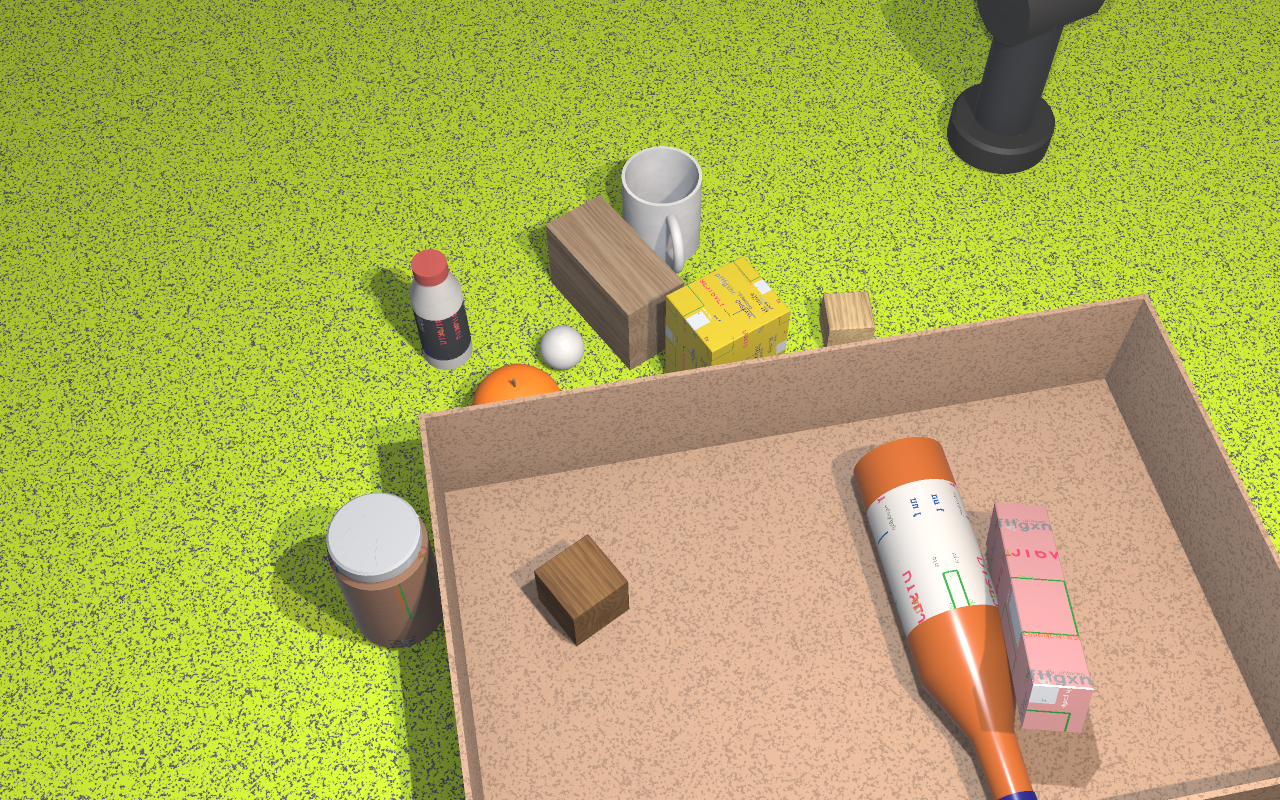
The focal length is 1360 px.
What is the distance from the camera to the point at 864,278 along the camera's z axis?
4.204 ft

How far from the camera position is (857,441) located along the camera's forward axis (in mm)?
1179

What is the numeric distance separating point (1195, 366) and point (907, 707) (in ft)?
1.422

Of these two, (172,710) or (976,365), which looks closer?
(172,710)

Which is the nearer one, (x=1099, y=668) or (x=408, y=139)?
(x=1099, y=668)

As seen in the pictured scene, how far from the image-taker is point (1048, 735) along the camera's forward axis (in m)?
1.033

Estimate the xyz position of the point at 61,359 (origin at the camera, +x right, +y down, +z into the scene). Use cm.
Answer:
(-52.8, -3.7, 124.1)

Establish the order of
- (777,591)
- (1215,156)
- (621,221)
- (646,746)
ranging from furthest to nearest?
(1215,156) > (621,221) > (777,591) > (646,746)

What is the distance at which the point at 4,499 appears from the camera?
1.161 m

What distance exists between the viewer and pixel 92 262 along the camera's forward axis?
4.275 ft

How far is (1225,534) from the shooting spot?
1.047 m

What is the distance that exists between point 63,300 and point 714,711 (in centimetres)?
72.4

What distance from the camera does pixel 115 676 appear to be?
1071 mm

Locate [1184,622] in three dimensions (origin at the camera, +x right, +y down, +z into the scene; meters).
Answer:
(0.433, 0.177, 1.083)

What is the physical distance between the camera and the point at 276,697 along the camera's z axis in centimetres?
106.0

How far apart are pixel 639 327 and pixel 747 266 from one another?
4.43 inches

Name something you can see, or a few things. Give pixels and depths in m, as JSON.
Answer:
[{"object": "jar", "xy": [385, 569], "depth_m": 0.974}, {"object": "box", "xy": [724, 319], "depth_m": 1.107}]

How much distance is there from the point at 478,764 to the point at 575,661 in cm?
11.2
